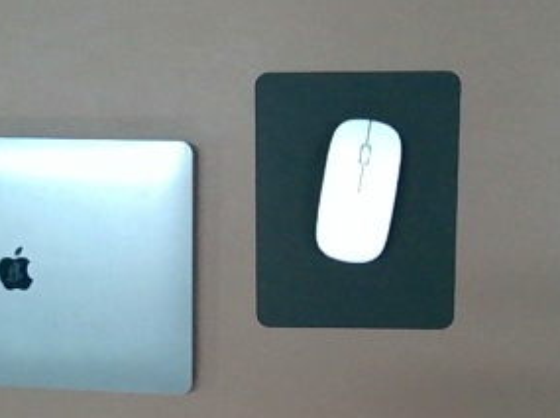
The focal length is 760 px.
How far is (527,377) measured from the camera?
622 millimetres

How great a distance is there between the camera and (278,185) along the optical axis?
0.631 metres

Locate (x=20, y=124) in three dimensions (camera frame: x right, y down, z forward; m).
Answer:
(-0.214, -0.068, 0.646)

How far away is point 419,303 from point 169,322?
20.9cm

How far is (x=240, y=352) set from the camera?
0.641 meters

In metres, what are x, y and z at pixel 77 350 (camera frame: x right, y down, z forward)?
(-0.172, 0.121, 0.644)

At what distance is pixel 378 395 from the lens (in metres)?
0.633

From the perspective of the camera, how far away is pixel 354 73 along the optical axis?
0.622 m

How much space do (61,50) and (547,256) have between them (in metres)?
0.430

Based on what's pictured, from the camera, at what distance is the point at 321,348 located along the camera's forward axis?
0.635 metres

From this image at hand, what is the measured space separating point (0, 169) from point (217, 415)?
10.77 inches

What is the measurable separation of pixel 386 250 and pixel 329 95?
0.134 m

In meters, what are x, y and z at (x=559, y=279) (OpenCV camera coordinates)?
(0.229, 0.059, 0.616)

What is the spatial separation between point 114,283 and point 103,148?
112mm

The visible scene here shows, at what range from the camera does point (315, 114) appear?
625mm

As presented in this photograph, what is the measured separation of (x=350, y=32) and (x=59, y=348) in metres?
0.356

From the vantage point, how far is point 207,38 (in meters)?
0.630

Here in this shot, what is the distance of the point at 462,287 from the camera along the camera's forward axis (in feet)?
2.044
